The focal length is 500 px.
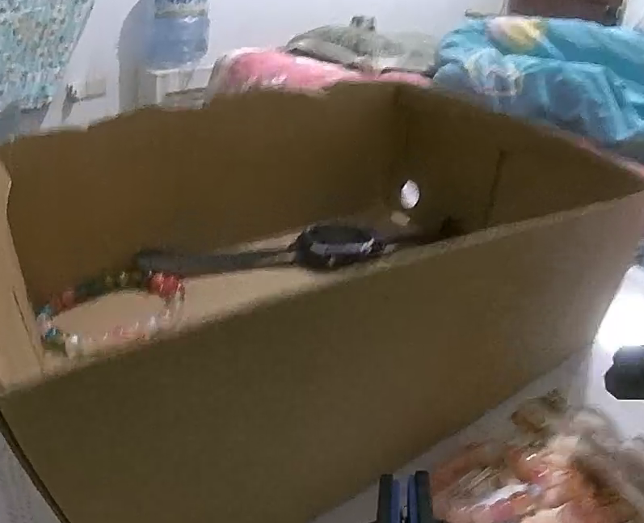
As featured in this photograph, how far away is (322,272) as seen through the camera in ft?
1.062

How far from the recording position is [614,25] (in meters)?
2.204

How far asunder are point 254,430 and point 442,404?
9.0 cm

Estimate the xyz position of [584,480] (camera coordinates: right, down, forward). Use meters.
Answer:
(0.121, 0.098, 0.189)

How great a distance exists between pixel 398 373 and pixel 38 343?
0.191m

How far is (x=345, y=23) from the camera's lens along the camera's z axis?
89.27 inches

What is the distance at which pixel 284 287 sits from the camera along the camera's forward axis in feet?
1.010

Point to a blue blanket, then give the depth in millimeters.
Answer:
[573,78], 649 millimeters

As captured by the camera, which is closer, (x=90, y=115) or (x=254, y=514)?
(x=254, y=514)

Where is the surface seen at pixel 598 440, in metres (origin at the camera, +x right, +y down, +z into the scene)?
(0.139, 0.086, 0.211)

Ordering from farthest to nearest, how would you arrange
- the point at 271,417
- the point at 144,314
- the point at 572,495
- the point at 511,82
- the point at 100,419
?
the point at 511,82, the point at 144,314, the point at 572,495, the point at 271,417, the point at 100,419

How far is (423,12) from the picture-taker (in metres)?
2.480

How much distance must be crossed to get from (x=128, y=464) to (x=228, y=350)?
3.7 centimetres

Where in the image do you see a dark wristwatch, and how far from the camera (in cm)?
(334, 248), 32.3 cm

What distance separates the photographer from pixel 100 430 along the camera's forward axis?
0.308 feet

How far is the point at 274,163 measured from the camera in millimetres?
341

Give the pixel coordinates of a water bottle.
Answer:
[181,18]

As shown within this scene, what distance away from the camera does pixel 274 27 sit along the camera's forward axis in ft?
6.833

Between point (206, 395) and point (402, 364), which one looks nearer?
point (206, 395)

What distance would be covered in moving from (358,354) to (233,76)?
0.868 metres
